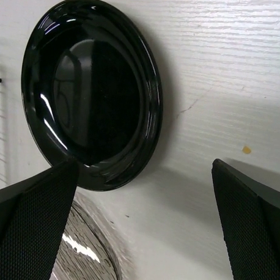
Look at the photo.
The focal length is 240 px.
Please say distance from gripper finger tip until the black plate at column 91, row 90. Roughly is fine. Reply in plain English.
About 9 centimeters straight-line.
